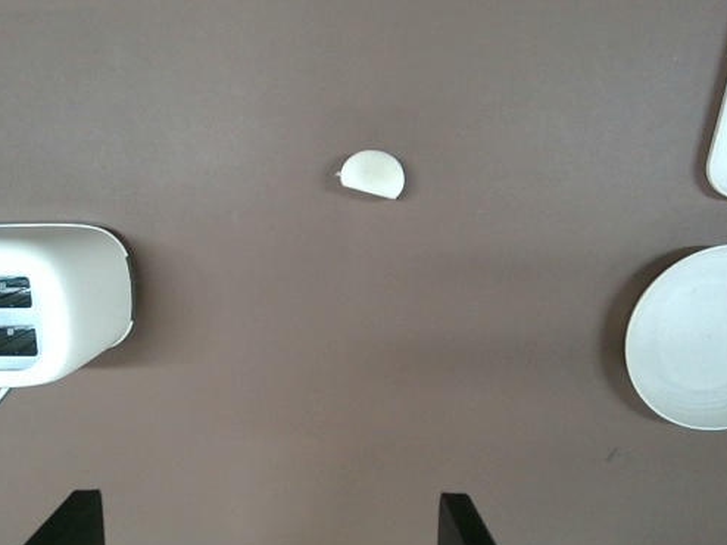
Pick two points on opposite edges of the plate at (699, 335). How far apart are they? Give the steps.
Actual size: about 19.0 cm
Edge pixels: (699, 252), (699, 427)
Size in the image = 427 - 252 = 175 px
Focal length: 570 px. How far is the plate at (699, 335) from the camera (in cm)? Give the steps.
Depth = focal length * actual size / size in the image = 570 * 19.0 / 175 = 61.9 cm
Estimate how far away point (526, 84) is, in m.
0.564
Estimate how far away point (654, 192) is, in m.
0.581
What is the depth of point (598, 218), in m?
0.589
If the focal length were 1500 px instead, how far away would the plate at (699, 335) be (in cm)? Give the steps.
Depth = focal length * actual size / size in the image = 1500 * 19.0 / 175 = 162.9 cm
